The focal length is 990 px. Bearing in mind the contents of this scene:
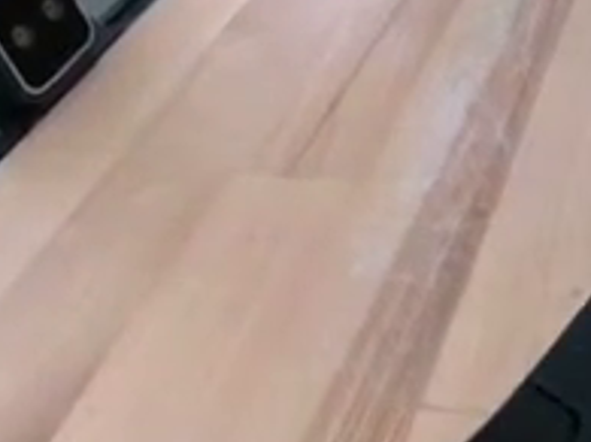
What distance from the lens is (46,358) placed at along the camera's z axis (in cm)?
31.1

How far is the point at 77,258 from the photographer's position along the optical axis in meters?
0.339

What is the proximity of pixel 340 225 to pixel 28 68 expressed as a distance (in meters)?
0.147

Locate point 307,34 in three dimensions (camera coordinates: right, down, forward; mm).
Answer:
(5, -74, 403)

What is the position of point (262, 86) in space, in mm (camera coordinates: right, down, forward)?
(-11, -51, 385)

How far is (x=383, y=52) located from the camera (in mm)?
380

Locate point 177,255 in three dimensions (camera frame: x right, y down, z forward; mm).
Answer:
(-34, 10, 327)

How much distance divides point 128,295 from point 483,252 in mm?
106

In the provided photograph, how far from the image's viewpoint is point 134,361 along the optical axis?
0.983 feet

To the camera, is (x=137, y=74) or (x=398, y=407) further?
(x=137, y=74)

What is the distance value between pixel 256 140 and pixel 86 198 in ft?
0.190

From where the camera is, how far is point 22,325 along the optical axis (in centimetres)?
32.3

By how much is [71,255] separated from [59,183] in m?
0.041

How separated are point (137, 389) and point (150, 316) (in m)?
0.026

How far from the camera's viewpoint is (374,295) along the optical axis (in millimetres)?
291

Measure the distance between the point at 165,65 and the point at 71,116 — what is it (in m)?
0.040

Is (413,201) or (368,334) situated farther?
(413,201)

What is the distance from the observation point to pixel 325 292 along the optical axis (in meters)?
0.297

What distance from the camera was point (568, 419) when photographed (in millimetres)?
69

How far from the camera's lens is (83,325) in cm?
31.6

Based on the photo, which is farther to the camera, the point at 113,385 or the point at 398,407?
the point at 113,385

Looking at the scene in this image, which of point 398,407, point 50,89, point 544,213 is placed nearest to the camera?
point 398,407

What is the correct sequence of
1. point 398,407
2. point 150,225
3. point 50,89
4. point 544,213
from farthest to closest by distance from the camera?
point 50,89, point 150,225, point 544,213, point 398,407
